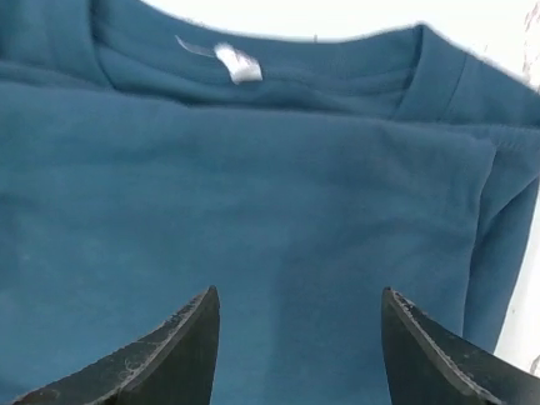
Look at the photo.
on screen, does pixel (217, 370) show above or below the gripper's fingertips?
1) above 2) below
2) below
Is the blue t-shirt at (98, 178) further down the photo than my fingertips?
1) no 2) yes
1) no
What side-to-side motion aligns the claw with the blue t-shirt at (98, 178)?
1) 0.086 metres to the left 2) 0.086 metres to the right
1) 0.086 metres to the left
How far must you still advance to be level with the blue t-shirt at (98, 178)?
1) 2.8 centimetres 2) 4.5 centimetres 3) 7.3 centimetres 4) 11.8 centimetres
3) 7.3 centimetres
